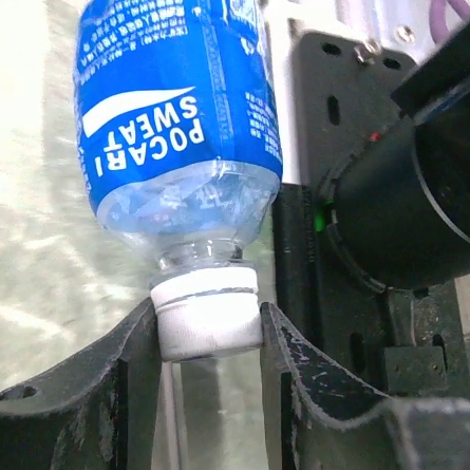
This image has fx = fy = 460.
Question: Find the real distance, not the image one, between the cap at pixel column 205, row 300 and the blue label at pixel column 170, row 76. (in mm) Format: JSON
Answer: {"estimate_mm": 60}

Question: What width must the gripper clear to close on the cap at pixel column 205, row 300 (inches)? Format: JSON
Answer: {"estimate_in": 1.1}

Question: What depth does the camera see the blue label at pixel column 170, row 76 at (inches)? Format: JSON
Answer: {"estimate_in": 4.7}

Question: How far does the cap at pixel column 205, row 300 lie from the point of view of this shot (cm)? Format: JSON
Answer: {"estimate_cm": 12.2}

